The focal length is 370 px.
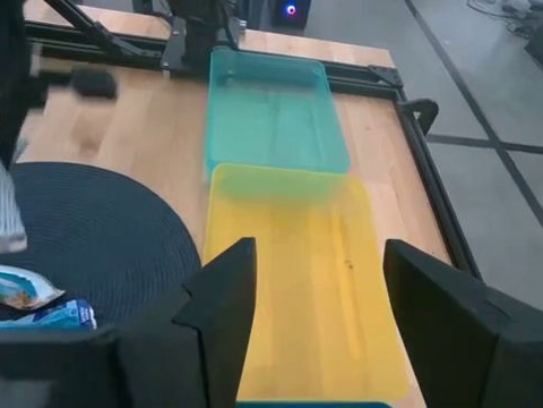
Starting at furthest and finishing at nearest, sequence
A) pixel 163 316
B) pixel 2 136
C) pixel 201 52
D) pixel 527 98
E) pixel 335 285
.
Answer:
pixel 527 98
pixel 201 52
pixel 335 285
pixel 2 136
pixel 163 316

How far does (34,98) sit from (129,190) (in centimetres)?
19.4

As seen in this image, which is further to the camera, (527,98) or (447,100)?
(527,98)

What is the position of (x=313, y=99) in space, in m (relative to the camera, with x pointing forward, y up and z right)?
(0.652, 0.187, 0.077)

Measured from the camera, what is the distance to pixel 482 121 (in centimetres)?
228.4

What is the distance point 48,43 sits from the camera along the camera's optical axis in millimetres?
626

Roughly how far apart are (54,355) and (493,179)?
2.274m

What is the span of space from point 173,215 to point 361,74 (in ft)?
1.560

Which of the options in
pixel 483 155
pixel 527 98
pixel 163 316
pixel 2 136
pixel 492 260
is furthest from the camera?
pixel 527 98

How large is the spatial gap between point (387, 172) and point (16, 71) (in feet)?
1.576

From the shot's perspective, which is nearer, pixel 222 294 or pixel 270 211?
pixel 222 294

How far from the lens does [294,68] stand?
64.2 centimetres

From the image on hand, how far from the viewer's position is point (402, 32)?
295.9 centimetres

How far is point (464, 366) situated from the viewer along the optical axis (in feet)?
0.209

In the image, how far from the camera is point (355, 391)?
0.361 m

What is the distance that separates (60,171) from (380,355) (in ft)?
1.447

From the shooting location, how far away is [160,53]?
0.646 metres

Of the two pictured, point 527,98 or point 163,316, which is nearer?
point 163,316

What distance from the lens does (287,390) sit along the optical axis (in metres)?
0.353

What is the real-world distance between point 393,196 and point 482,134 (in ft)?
6.723

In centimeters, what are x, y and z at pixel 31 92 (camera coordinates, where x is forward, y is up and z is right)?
(29.0, 8.7, -18.8)

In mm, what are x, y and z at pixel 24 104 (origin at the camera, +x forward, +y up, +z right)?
(291, 78, -194)

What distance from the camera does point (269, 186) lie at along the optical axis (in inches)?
18.35
